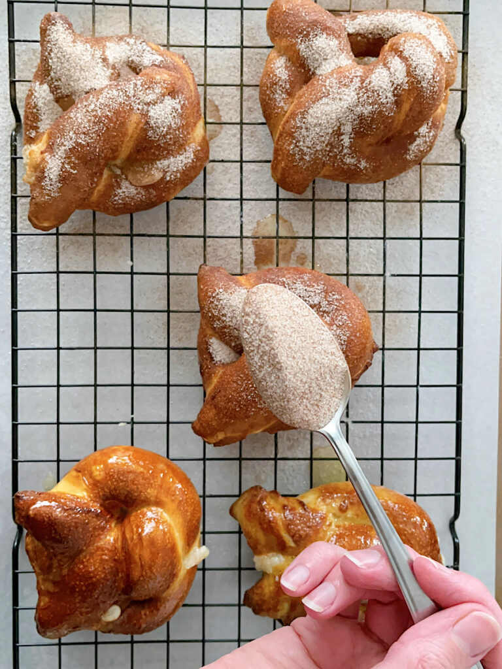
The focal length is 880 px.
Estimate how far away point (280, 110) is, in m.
0.432
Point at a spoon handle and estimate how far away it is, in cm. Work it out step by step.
Position in the image: (382, 527)
Opposite edges: (329, 423), (425, 617)
Apparent size = √((425 - 329)² + (617 - 423)²) = 216 px
Physical size ≈ 8.8 cm
Distance = focal length × physical size / apparent size = 880 × 8.8 / 216 = 35.9 cm
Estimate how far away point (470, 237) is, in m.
0.467
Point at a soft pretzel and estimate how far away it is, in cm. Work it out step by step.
Position in the image: (108, 124)
Opposite edges: (95, 209), (121, 36)
Apparent size = √((121 - 95)² + (209 - 36)²) = 175 px
Physical size ≈ 8.3 cm
Distance = focal length × physical size / apparent size = 880 × 8.3 / 175 = 41.7 cm
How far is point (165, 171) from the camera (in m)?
0.424
